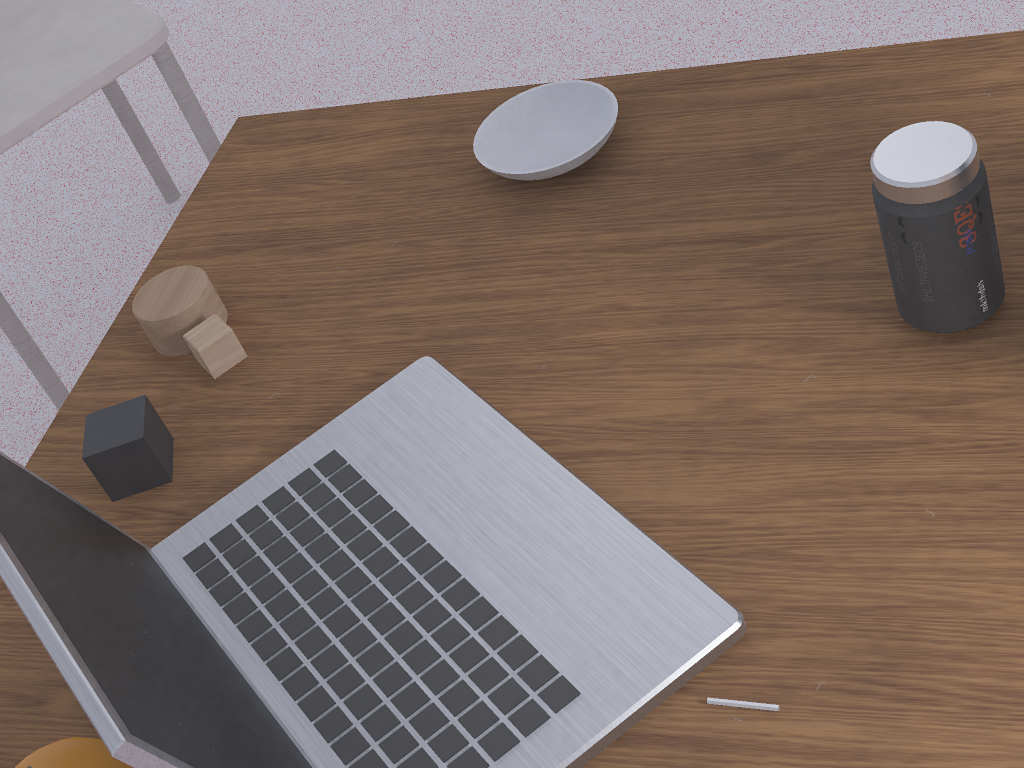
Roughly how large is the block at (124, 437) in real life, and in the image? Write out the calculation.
True span ~ 5.8 cm
Edges: (113, 405), (142, 491)
Apparent span = sqrt((142 - 113)**2 + (491 - 405)**2) = 91 px
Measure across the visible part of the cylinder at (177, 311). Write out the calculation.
True span ~ 5.6 cm
Edges: (145, 332), (214, 288)
Apparent span = sqrt((214 - 145)**2 + (332 - 288)**2) = 82 px
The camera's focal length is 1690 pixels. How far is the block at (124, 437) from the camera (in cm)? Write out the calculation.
Depth = focal length * true span / apparent span = 1690 * 5.8 / 91 = 107.7 cm
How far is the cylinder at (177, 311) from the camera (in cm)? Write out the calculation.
Depth = focal length * true span / apparent span = 1690 * 5.6 / 82 = 115.4 cm
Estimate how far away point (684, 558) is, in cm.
89.1
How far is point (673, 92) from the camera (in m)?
1.207
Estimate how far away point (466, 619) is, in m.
0.890
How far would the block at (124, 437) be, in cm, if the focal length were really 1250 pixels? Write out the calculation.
Depth = focal length * true span / apparent span = 1250 * 5.8 / 91 = 79.7 cm
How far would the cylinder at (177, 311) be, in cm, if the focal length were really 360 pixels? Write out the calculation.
Depth = focal length * true span / apparent span = 360 * 5.6 / 82 = 24.6 cm
